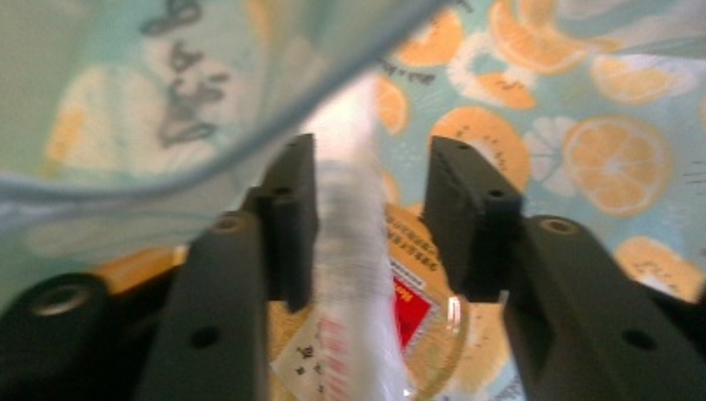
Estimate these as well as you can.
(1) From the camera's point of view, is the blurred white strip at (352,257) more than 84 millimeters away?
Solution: Yes
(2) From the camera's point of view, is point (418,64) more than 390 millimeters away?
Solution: No
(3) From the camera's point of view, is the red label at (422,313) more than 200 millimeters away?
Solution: No
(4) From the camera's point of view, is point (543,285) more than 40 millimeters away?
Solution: Yes
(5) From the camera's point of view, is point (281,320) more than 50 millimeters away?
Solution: Yes
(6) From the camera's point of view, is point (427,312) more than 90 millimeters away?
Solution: Yes
